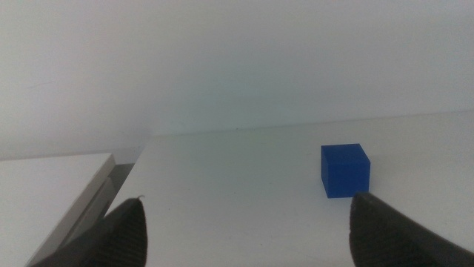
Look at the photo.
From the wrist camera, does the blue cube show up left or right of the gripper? From what I can see, right.
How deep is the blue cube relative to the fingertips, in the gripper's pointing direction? 25.6 cm or so.
